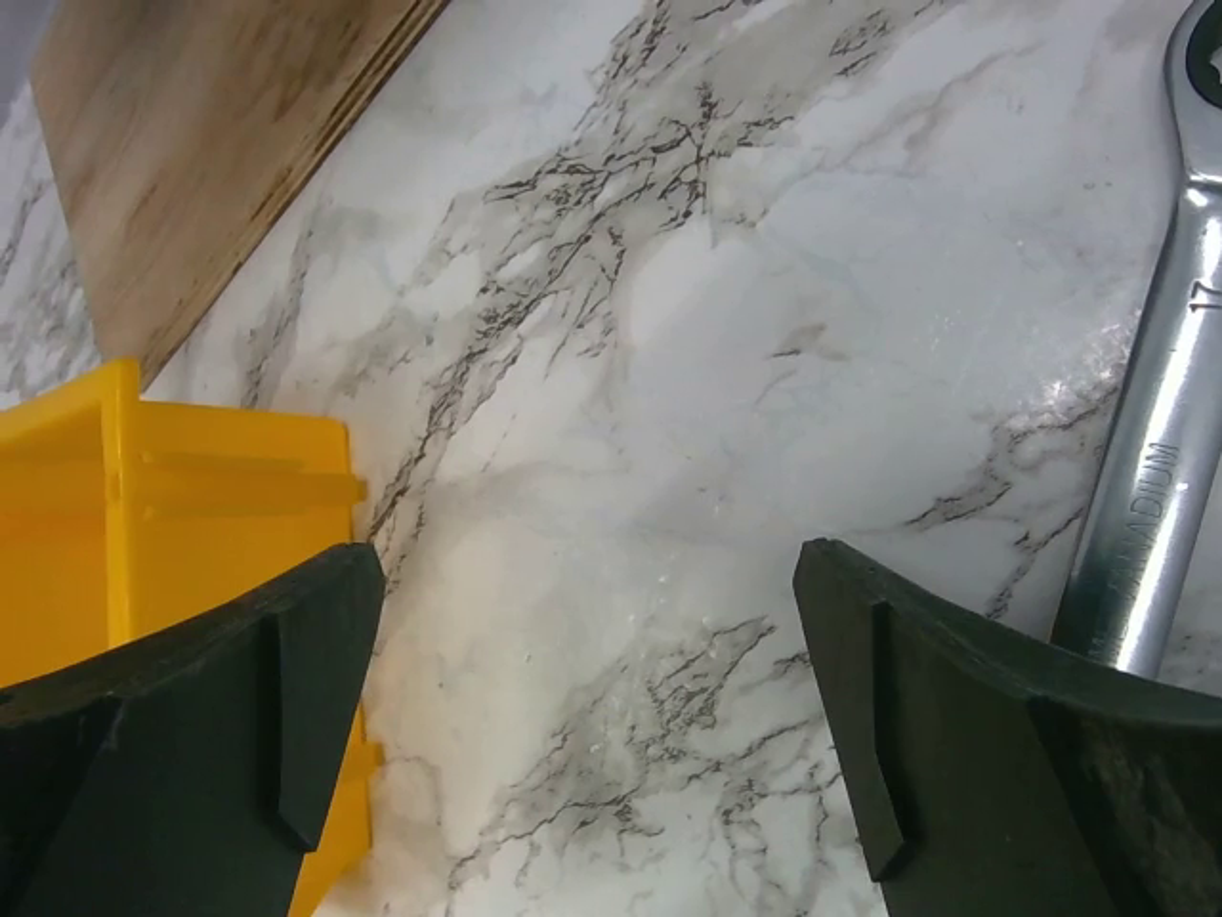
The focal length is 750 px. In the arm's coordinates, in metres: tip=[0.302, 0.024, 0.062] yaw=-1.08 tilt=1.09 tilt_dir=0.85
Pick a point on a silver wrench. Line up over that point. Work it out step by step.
Silver wrench: pixel (1165, 444)
Where the gripper would land: (698, 557)
Offset right in the image ≈ 0.099 m
Offset up in the image ≈ 0.021 m
Image right, in the arm's axes = (cos(yaw), sin(yaw)) = (cos(-1.08), sin(-1.08)) = (0.471, -0.882)
Image up, in the arm's axes = (-sin(yaw), cos(yaw)) = (0.882, 0.471)
Move = offset right × image right + offset up × image up = 0.099 × (0.471, -0.882) + 0.021 × (0.882, 0.471) = (0.065, -0.077) m
Goal = tip + move = (0.302, 0.024) + (0.065, -0.077) = (0.367, -0.053) m
Length of the move = √(0.065² + (-0.077)²) = 0.101 m
Lined up to begin with (within 0.02 m)? 0.101 ≥ 0.02, so no
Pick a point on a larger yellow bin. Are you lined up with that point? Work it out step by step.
Larger yellow bin: pixel (146, 511)
Where the gripper would land: (698, 557)
Offset right in the image ≈ -0.122 m
Offset up in the image ≈ 0.013 m
Image right, in the arm's axes = (cos(yaw), sin(yaw)) = (cos(-1.08), sin(-1.08)) = (0.471, -0.882)
Image up, in the arm's axes = (-sin(yaw), cos(yaw)) = (0.882, 0.471)
Move = offset right × image right + offset up × image up = -0.122 × (0.471, -0.882) + 0.013 × (0.882, 0.471) = (-0.046, 0.114) m
Goal = tip + move = (0.302, 0.024) + (-0.046, 0.114) = (0.256, 0.138) m
Length of the move = √((-0.046)² + 0.114²) = 0.123 m
Lined up (within 0.02 m)? 0.123 ≥ 0.02, so no
